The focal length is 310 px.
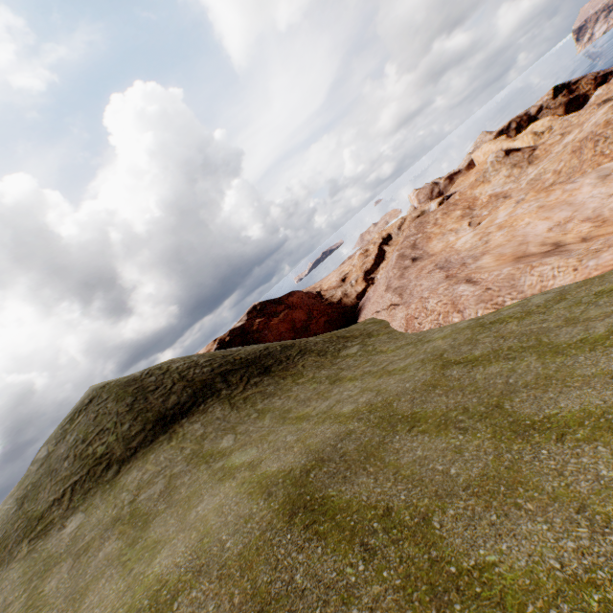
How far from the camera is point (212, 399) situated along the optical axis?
1734 centimetres

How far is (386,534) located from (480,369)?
557 cm

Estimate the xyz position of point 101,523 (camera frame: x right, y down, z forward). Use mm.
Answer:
(-7881, 8322, 11758)

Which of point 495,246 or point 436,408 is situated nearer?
point 436,408

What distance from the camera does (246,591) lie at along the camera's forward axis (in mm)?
4668

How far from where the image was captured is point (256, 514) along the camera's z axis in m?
6.39

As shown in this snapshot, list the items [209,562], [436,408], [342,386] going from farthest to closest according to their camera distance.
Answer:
1. [342,386]
2. [436,408]
3. [209,562]

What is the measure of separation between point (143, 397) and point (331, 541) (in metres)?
17.4

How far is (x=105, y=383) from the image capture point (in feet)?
70.5

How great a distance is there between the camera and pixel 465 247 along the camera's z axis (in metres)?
21.9

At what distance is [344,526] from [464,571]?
1.99 meters

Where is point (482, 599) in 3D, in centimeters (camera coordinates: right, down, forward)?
(193, 322, 337)

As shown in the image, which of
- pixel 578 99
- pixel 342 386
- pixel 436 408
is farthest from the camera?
pixel 578 99

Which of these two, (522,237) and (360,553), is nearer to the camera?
(360,553)

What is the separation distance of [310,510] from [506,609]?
3380 millimetres

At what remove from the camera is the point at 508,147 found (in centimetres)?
5644

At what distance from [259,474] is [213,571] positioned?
310cm

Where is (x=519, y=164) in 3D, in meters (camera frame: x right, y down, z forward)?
(23.27, -15.53, 33.47)

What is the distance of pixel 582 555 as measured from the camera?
324cm

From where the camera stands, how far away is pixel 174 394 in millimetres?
18344

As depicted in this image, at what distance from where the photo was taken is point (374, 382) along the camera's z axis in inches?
459

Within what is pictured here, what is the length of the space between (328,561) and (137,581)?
5.05 meters

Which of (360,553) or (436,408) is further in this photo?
(436,408)
